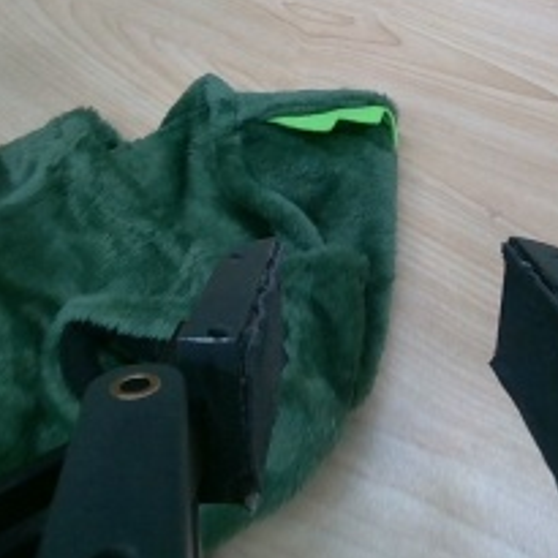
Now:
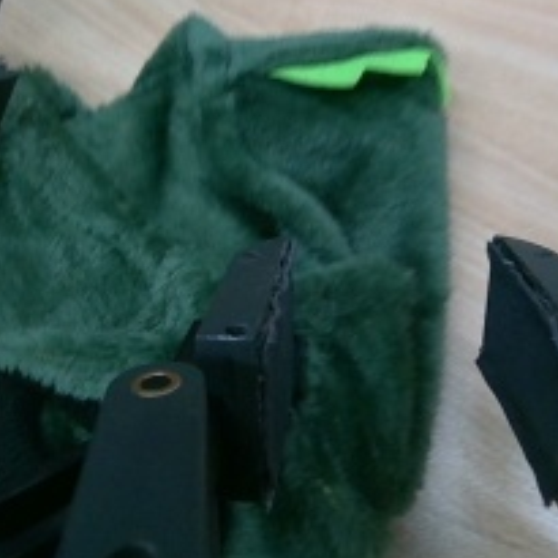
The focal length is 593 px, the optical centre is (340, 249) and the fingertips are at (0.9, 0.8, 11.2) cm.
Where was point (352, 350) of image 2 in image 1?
[323, 302]
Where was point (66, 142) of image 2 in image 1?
[112, 165]
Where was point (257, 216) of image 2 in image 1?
[256, 222]
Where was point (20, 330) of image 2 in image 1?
[84, 296]
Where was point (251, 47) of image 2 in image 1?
[253, 100]
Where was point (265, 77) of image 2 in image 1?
[264, 122]
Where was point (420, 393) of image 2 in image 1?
[370, 338]
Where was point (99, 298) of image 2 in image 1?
[140, 277]
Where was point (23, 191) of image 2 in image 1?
[80, 200]
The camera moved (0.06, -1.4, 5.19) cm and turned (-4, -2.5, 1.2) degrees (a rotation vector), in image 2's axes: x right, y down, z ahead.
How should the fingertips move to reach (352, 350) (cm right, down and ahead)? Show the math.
Same point in image 1: (323, 302)
Lens distortion: small
With the camera's turn undone = (323, 302) rotated by (4, 2.5, -1.2) degrees = (350, 261)
Shift in y = 261 - 350 = -89 px
Pixels from centre = 261 - 249 = 12 px
Depth = (focal length · move down - pixels from centre · move ahead) / shift = (593 · (-1.4) - 12 · 5.19) / (-89) = (-830.2 - 62.28) / (-89) = -892.48 / (-89) = 10.0 cm
Right of the camera = (x - centre x) · depth / focal length = (352 - 340) · 10.0 / 593 = 0.2 cm
Down from the camera = (y - centre y) · depth / focal length = (350 - 249) · 10.0 / 593 = 1.7 cm
Offset = (right, down, depth) - fingertips = (0.2, 1.7, 10.0) - (0.9, 0.8, 11.2) = (-0.7, 0.9, -1.2) cm
Is that point where the fingertips would close? yes
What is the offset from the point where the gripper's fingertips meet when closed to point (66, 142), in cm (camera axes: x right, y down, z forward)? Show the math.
Same point in image 1: (112, 165)
Lens distortion: small
With the camera's turn undone = (112, 165) rotated by (4, 2.5, -1.2) degrees = (137, 128)
Shift in x = 137 - 66 = 71 px
Pixels from centre = 137 - 340 = -203 px
Depth = (focal length · move right - pixels from centre · move ahead) / shift = (593 · 0.06 - (-203) · 5.19) / 71 = (35.58 - (-1053.57)) / 71 = 1089.15 / 71 = 15.3 cm
Right of the camera = (x - centre x) · depth / focal length = (66 - 340) · 15.3 / 593 = -7.1 cm
Down from the camera = (y - centre y) · depth / focal length = (142 - 249) · 15.3 / 593 = -2.8 cm
Offset = (right, down, depth) - fingertips = (-7.1, -2.8, 15.3) - (0.9, 0.8, 11.2) = (-8.0, -3.6, 4.1) cm
Is that point where the fingertips would close? no
